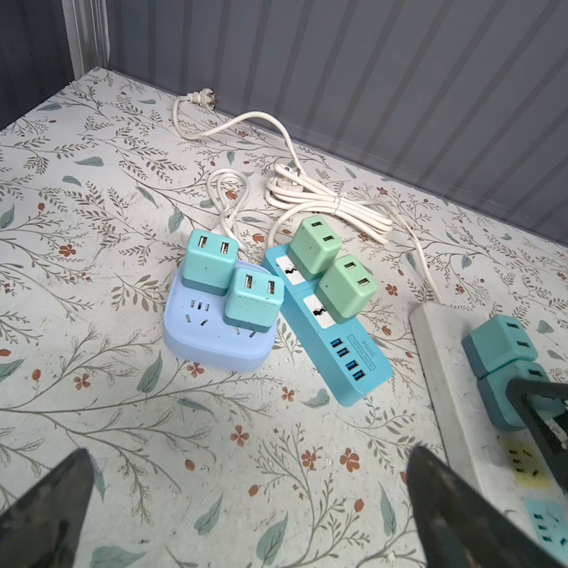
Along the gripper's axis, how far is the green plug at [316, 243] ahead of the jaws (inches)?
8.4 inches
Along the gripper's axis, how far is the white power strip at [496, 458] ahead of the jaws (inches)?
4.3 inches
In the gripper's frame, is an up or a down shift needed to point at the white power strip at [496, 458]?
down
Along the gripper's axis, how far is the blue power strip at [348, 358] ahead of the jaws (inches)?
6.4 inches
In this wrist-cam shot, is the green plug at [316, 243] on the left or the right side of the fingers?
right
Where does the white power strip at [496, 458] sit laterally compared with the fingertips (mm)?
right: 204 millimetres
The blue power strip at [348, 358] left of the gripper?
no
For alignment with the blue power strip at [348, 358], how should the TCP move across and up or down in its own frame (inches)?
right: 3.5 inches; down: 3.7 inches
